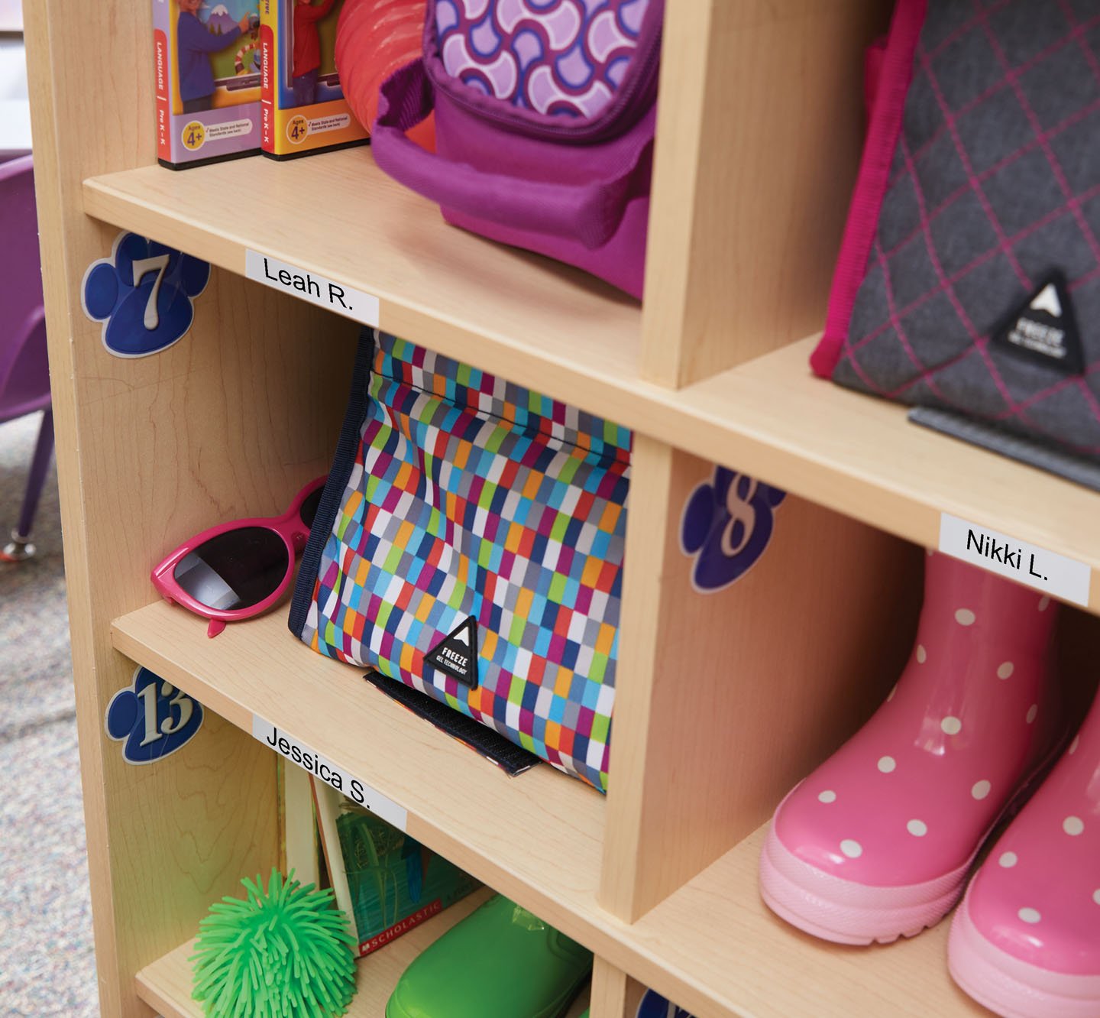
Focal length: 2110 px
Query: How wide is the pink polka dot rain boot @ (919,768), so I know how far to open the claw?
A: 15.4 centimeters
B: 8.1 centimeters
Result: B
Query: Teleop here, how wide is the green rubber boot @ (494,970) so I can set the jaws?
A: 6.8 centimeters
B: 11.9 centimeters
Result: A
Query: Please estimate the real-world length of the white name label card @ (328,772), taking its longest visible dimension.
A: 5.2 centimeters
B: 19.5 centimeters
C: 10.1 centimeters
Result: C
Query: Edge to edge, how wide is the colorful checkered lunch bag @ (474,550)?
A: 19.9 centimeters
B: 11.6 centimeters
Result: A
